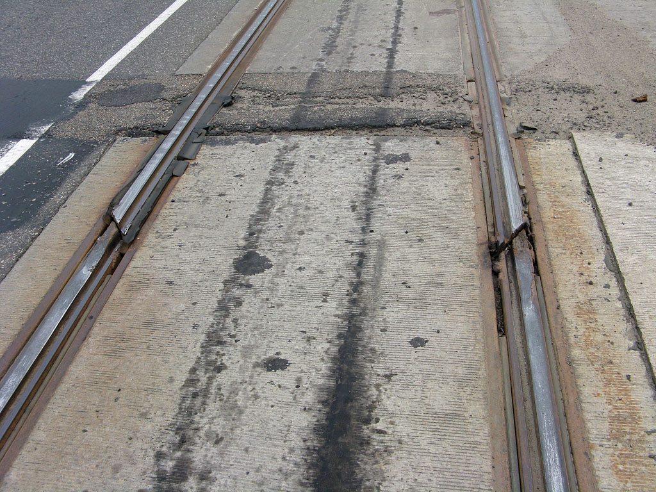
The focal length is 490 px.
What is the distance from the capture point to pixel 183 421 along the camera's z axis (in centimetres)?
246

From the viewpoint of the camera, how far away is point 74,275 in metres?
3.20

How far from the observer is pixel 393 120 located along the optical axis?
4.45 metres

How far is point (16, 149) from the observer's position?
449cm

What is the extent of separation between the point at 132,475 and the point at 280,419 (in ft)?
2.37

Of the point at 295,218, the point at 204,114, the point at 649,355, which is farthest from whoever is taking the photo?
the point at 204,114

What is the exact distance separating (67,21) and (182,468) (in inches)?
273

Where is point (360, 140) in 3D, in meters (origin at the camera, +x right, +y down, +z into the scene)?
(0.28, -0.92, 4.27)

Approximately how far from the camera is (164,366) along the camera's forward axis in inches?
106

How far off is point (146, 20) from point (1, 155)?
337 centimetres

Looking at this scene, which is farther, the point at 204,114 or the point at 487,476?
the point at 204,114

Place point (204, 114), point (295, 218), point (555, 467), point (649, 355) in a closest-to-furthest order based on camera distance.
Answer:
point (555, 467) < point (649, 355) < point (295, 218) < point (204, 114)

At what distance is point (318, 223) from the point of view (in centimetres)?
350

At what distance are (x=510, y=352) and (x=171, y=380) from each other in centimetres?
183

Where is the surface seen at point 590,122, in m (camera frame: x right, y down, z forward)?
(2.34, -1.11, 4.36)

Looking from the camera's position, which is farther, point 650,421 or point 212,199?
point 212,199

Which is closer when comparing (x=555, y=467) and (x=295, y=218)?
(x=555, y=467)

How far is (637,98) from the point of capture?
4578 mm

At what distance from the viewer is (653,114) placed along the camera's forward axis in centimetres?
438

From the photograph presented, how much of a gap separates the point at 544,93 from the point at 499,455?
374 cm

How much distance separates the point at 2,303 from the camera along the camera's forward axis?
3115 mm

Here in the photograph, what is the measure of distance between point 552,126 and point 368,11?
355 cm

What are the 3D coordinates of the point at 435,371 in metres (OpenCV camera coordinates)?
(0.57, 0.67, 2.59)
